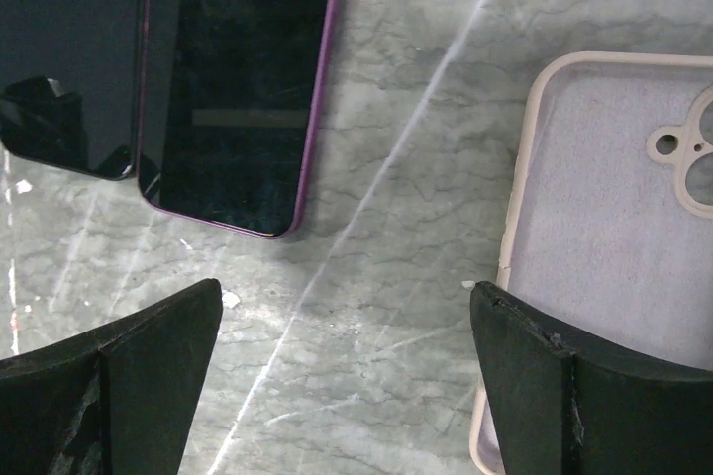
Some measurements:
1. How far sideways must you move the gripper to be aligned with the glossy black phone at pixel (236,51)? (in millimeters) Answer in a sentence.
For the fingers to line up with the glossy black phone at pixel (236,51), the hand should shift 40 mm left.
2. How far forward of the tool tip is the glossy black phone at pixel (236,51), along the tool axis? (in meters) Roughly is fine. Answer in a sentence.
The along-axis distance from the fingertips to the glossy black phone at pixel (236,51) works out to 0.07 m.
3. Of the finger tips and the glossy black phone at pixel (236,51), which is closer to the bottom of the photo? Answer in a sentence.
The finger tips are nearer the bottom of the photo than the glossy black phone at pixel (236,51).
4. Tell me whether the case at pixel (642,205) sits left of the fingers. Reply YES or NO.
NO
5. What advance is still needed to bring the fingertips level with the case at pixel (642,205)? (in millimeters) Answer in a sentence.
Projected onto the approach axis, the distance from the fingertips to the case at pixel (642,205) comes to 16 mm.
